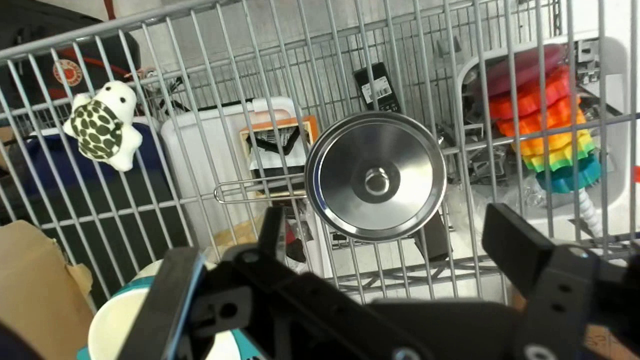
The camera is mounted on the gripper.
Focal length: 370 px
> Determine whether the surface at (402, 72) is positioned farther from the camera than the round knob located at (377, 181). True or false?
True
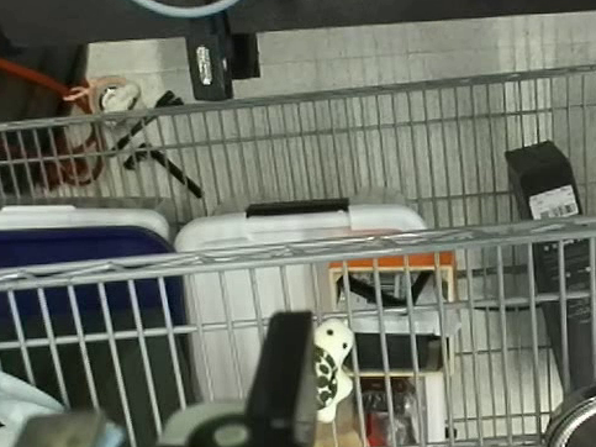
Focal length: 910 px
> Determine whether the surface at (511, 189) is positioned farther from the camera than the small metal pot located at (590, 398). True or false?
True
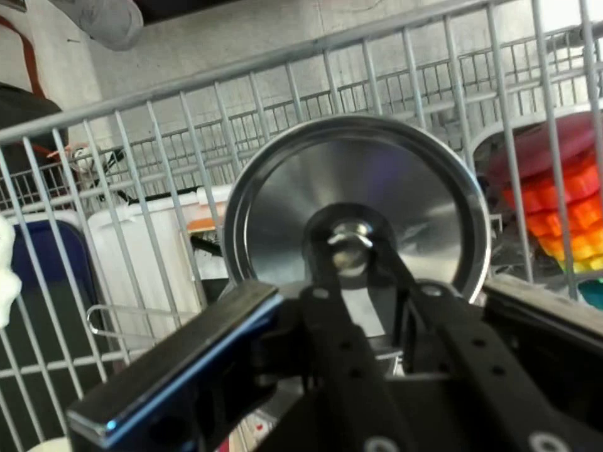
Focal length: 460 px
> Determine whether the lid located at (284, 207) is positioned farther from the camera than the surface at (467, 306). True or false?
True
